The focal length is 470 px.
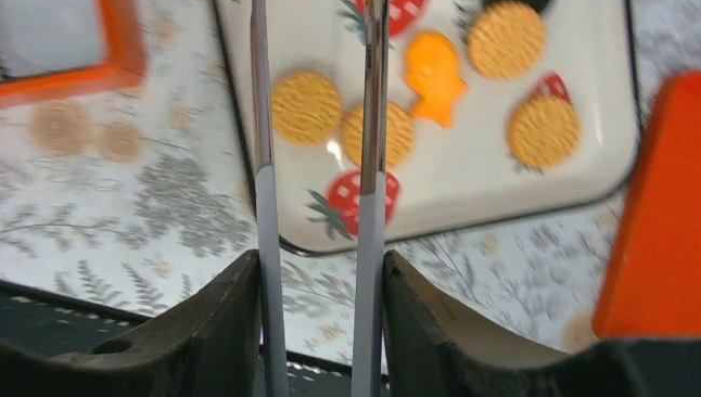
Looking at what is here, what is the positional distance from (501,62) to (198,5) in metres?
0.200

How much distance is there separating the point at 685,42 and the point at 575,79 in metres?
0.083

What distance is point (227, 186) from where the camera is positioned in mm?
319

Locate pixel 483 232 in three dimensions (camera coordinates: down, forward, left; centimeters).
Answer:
(2.5, 34.1, -9.4)

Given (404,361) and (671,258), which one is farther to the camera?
(671,258)

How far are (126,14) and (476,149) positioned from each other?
9.46 inches

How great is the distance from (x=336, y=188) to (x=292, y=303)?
8.9cm

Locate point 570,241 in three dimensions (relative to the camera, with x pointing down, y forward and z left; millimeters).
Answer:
(31, 349, -159)

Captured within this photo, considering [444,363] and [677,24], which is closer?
[444,363]

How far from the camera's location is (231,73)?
308 millimetres

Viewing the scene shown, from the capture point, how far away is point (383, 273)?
130mm

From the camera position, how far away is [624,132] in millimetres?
330

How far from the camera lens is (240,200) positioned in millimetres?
321

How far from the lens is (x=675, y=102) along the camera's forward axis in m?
0.331

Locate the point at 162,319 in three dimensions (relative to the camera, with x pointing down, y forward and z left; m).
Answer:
(0.024, 0.089, 0.037)

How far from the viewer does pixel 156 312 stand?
0.326 m

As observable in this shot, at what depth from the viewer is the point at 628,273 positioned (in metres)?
0.354

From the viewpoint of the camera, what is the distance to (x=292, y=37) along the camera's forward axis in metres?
0.307

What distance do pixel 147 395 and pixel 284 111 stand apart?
0.265m

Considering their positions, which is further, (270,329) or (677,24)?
(677,24)

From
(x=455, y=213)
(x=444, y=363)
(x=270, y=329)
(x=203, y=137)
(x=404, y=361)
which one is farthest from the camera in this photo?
(x=455, y=213)

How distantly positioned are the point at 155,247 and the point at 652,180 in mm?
354

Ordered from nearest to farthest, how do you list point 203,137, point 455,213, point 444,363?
point 444,363 < point 203,137 < point 455,213
